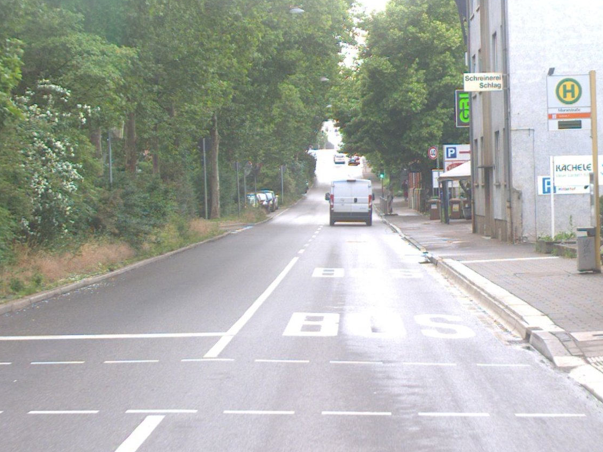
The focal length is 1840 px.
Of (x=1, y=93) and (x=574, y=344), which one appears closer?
(x=574, y=344)

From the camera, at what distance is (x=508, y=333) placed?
2121 cm

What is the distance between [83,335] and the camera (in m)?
20.8

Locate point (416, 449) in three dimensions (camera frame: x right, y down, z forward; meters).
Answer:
(0.72, 1.38, 11.46)

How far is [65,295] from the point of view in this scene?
2843 centimetres

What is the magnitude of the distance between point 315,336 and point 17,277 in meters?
7.97

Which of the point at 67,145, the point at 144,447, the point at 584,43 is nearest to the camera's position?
the point at 144,447

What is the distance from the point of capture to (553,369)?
55.3 ft

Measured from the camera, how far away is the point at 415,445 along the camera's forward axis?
37.9 ft

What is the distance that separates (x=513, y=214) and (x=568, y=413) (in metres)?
43.2

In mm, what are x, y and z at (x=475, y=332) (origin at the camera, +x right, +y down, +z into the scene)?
(2039, 1236, 21485)

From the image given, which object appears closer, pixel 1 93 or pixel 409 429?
pixel 409 429

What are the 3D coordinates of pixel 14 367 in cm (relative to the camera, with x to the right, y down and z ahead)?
(-264, 130, 1707)

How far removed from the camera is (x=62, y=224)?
109ft

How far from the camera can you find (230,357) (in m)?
17.4

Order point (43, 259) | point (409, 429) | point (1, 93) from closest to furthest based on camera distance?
point (409, 429)
point (1, 93)
point (43, 259)

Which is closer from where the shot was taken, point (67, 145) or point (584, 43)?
point (67, 145)

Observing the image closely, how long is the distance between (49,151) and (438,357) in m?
15.8

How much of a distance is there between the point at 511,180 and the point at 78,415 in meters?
43.9

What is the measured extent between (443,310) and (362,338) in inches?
207

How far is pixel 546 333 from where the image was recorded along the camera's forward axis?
19.7 meters

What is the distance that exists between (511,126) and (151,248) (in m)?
16.9

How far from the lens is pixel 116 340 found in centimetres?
1982
